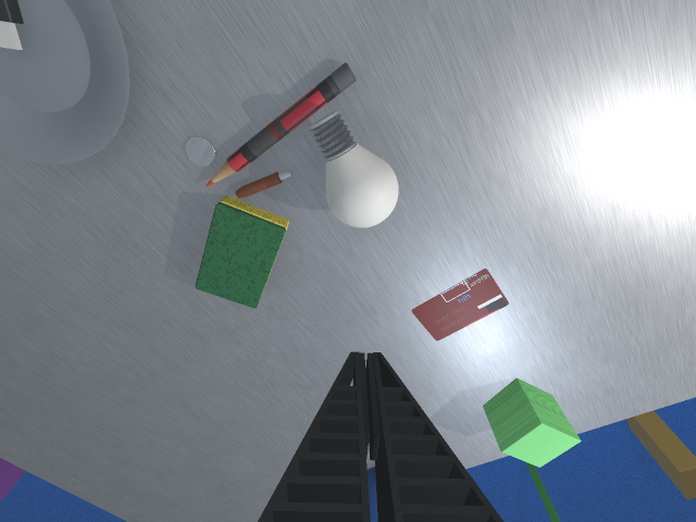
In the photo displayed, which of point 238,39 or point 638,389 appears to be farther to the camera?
point 638,389

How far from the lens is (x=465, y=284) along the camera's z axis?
0.33 m

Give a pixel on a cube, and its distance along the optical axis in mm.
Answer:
(530,423), 349 mm

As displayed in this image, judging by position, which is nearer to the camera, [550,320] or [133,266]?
[133,266]

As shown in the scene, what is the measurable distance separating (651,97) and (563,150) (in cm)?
6.5

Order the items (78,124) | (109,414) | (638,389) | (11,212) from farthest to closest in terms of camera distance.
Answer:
(109,414) → (638,389) → (11,212) → (78,124)

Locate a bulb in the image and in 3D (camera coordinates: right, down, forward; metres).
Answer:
(353, 176), at (0.004, -0.058, 0.225)

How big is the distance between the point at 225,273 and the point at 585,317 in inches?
14.45

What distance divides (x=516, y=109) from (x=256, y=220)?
22.0cm

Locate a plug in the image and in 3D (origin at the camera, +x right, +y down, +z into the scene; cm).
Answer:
(262, 184), at (-7.0, -6.3, 26.8)

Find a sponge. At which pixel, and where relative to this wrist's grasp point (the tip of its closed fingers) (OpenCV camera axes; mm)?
(240, 251), offset (-99, -46, 164)

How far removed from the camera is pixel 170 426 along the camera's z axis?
0.44m

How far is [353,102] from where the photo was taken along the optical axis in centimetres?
24.7

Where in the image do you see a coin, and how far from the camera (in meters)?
(200, 151), 0.263 meters

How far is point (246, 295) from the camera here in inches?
12.00

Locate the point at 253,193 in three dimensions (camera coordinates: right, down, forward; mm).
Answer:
(-79, -57, 274)

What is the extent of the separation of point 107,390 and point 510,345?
19.30 inches

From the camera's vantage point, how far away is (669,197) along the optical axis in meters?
0.28

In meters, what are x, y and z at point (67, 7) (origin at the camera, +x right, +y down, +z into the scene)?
(-0.186, -0.169, 0.217)

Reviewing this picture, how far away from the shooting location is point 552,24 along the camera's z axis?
22.2cm

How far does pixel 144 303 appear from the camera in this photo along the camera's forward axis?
34.2 cm

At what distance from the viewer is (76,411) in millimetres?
430

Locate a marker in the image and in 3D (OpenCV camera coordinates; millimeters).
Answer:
(287, 122), at (-45, -102, 241)
